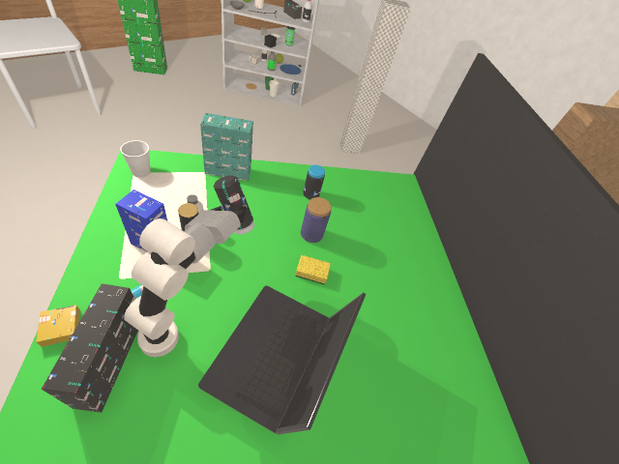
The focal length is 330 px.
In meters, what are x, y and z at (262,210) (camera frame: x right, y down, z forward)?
(-0.162, -0.075, 1.157)

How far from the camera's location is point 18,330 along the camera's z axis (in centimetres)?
136.1

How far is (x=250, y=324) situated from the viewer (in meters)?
0.879

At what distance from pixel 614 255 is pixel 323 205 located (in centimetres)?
67.1

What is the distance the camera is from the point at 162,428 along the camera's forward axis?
714mm

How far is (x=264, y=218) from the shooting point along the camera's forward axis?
1.134 m

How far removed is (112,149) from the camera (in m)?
2.110

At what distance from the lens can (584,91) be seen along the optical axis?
2094 mm

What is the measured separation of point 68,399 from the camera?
0.641m

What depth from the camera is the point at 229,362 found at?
811 mm

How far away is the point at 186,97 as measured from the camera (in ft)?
8.573

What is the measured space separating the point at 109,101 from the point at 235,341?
7.681 ft

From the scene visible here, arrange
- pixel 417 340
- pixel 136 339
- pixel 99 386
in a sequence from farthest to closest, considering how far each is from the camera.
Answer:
1. pixel 417 340
2. pixel 136 339
3. pixel 99 386

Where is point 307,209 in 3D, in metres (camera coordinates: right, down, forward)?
(-0.007, -0.069, 1.022)

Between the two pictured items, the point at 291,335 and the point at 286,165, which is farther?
the point at 286,165

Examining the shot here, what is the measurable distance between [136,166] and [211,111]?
160.9cm

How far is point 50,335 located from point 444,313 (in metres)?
1.032

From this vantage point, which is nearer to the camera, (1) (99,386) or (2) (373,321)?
(1) (99,386)

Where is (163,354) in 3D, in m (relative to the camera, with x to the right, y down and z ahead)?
(-0.347, 0.292, 0.798)

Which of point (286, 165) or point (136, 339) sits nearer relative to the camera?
point (136, 339)

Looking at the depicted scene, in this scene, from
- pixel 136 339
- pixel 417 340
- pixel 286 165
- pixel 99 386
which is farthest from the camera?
pixel 286 165

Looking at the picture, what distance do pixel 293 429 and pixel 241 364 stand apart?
0.224 m

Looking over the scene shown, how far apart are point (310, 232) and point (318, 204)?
0.320 feet
